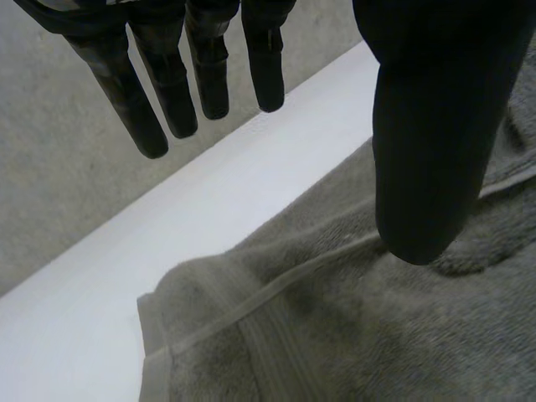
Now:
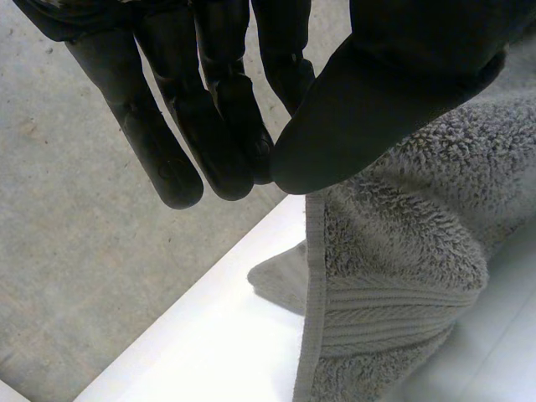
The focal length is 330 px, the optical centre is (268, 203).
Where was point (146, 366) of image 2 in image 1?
[55, 288]
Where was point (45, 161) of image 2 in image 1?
out of view
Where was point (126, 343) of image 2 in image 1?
[34, 269]
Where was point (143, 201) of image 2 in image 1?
[64, 121]
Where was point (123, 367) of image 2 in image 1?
[29, 290]
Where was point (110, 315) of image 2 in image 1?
[17, 238]
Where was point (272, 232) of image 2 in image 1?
[201, 171]
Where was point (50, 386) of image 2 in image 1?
out of view
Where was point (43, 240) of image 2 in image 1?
out of view
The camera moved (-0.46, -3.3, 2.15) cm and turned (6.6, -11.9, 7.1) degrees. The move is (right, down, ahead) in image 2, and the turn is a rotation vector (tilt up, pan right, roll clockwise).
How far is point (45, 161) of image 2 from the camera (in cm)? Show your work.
In image 1: out of view, so can't triangulate
Depth by eye ≈ 57.4 cm
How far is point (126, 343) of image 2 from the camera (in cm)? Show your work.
In image 1: (34, 269)
Lens distortion: small
Without the rotation = (34, 269) rotated by (-6.6, 11.9, -7.1) degrees = (130, 322)
Shift in y = 322 − 343 = -21 px
Pixels from centre = 322 − 203 = 119 px
Depth = (focal length × move down − pixels from centre × move ahead) ÷ shift = (330 × (-3.3) − 119 × 2.15) ÷ (-21) = (-1089 − 255.85) ÷ (-21) = -1344.85 ÷ (-21) = 64.0 cm
